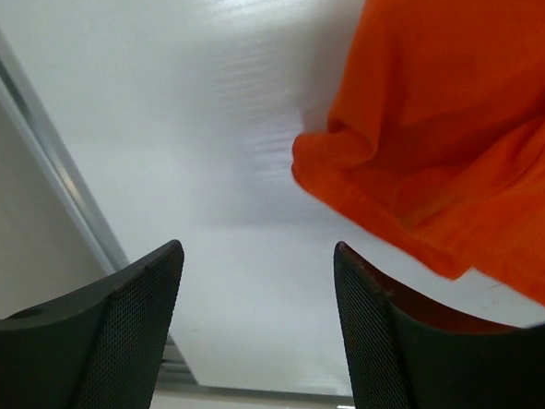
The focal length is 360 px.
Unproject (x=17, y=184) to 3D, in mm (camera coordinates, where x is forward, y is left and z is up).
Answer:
(227, 163, 13)

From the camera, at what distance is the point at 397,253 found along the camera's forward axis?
20.2 cm

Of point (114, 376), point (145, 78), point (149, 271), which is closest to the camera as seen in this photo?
point (114, 376)

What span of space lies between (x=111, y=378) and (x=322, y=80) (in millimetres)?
133

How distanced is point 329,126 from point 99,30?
0.11 meters

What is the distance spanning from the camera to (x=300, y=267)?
221 millimetres

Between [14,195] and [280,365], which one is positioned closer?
[14,195]

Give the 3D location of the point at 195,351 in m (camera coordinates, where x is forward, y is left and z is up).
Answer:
(0.297, 0.063, -0.121)

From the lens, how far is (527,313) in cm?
20.9

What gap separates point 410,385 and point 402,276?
6.02 inches

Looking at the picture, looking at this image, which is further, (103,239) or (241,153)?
(103,239)

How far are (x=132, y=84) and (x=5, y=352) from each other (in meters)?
0.15

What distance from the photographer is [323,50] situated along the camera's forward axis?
14.9cm

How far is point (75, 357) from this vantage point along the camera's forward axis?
68 mm

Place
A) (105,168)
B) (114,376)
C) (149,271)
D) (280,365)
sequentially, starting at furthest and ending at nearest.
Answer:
1. (280,365)
2. (105,168)
3. (149,271)
4. (114,376)

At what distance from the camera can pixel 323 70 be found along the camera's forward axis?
15.4cm

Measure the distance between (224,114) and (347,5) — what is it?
0.233ft

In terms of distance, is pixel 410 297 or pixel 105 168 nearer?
pixel 410 297

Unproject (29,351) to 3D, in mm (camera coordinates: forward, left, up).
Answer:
(55, 38, -23)

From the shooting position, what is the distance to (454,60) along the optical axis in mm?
139

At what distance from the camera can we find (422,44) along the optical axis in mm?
137

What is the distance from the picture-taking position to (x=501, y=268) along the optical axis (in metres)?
0.17

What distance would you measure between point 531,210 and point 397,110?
76 millimetres
